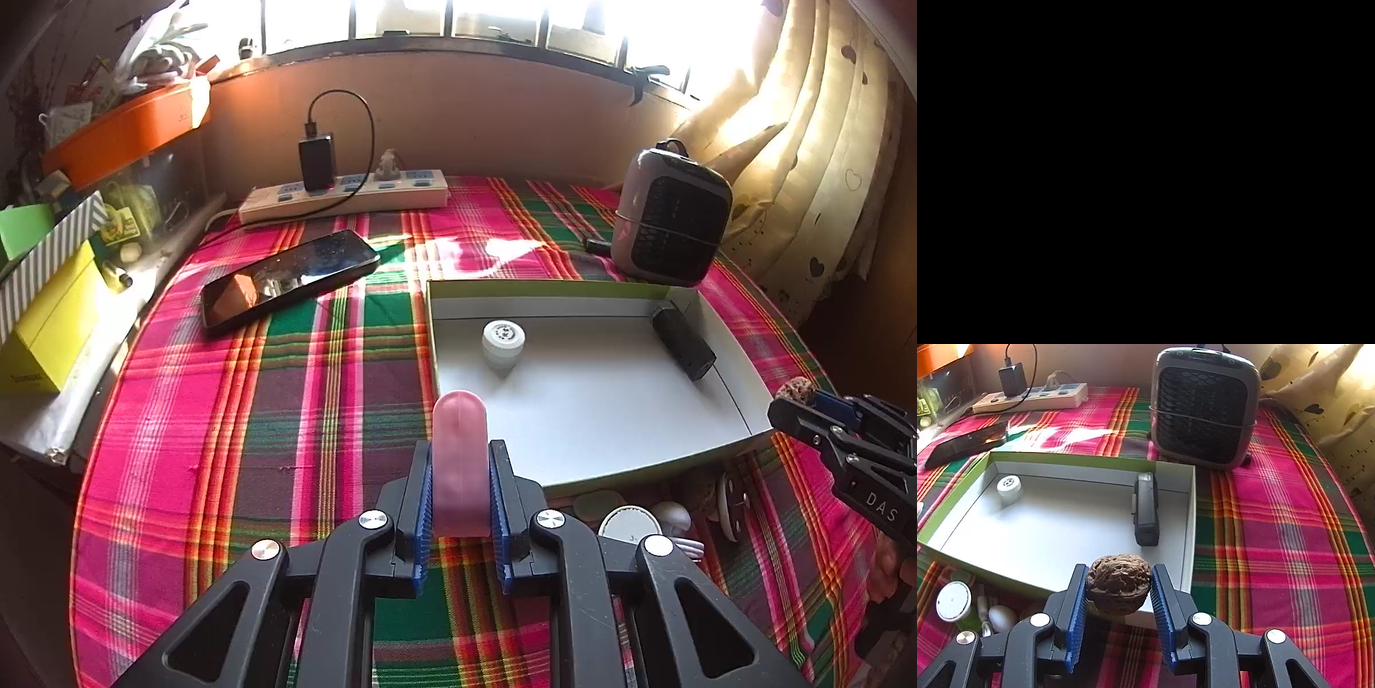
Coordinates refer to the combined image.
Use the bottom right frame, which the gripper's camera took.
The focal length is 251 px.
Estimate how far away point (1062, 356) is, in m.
0.502
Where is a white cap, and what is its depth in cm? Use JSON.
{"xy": [1009, 486], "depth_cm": 24.8}
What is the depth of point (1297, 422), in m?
0.387
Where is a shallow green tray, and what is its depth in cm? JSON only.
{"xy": [955, 516], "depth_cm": 23.1}
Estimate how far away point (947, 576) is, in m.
0.194
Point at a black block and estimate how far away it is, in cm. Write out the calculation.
Position in the image: (1146, 515)
Endpoints: (1133, 510), (1158, 509)
Apparent size = √((1158 - 1133)² + (510 - 509)²) = 25 px
True size ≈ 2.1 cm
Depth = focal length · true size / apparent size = 251 · 2.1 / 25 = 21.1 cm
